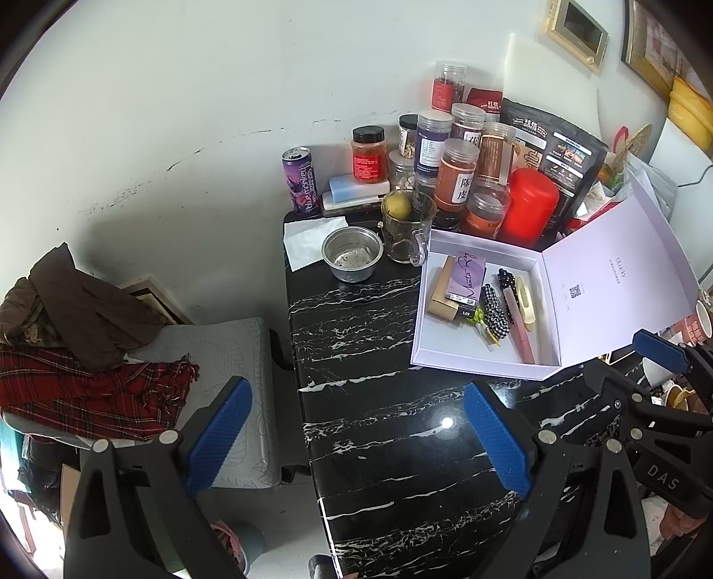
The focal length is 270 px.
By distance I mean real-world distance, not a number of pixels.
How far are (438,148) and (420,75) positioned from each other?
0.17 meters

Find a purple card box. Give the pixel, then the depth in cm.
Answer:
[467,275], 38.4 cm

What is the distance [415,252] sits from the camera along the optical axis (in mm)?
424

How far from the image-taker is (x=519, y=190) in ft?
1.29

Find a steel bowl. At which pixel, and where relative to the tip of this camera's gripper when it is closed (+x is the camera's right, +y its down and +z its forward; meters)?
(352,253), offset (-0.005, -0.120, 0.355)

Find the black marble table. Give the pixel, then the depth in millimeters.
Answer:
[378, 423], 339 millimeters

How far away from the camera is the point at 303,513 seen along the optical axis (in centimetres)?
81.5

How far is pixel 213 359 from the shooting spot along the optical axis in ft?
2.25

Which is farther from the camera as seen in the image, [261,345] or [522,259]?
[261,345]

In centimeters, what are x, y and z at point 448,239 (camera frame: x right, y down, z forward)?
(16.1, -10.8, 44.9)

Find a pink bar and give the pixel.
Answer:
[519, 319]

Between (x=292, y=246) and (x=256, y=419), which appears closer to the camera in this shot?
(x=292, y=246)

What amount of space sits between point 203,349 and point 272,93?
2.225 feet

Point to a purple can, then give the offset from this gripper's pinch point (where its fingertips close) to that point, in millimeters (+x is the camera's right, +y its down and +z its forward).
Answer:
(300, 180), offset (-104, -263, 345)

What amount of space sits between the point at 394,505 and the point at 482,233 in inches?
18.33

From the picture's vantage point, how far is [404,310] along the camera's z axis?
429mm

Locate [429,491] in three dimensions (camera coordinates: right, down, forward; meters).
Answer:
(0.096, 0.247, 0.282)

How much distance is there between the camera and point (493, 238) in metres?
0.47

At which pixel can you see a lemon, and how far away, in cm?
[398, 205], 49.0 cm

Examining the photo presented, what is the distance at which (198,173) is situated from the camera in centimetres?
44.5

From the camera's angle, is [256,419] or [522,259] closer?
[522,259]

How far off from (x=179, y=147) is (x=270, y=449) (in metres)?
0.70

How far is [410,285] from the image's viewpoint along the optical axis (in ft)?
1.49
